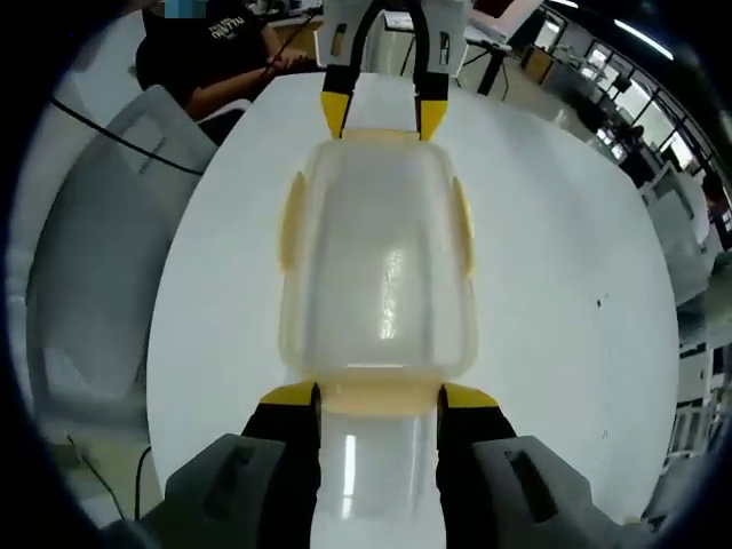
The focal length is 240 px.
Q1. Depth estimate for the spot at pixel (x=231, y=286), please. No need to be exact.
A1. about 213 millimeters

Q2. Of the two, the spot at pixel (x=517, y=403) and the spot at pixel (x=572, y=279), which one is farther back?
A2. the spot at pixel (x=572, y=279)

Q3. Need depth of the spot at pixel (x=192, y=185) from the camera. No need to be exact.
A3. about 259 millimeters

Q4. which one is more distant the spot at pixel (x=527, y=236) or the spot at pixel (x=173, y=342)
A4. the spot at pixel (x=527, y=236)

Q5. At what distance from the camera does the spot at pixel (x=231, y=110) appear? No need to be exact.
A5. about 461 millimeters

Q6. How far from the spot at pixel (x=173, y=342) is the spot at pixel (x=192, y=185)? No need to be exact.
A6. about 222 millimeters

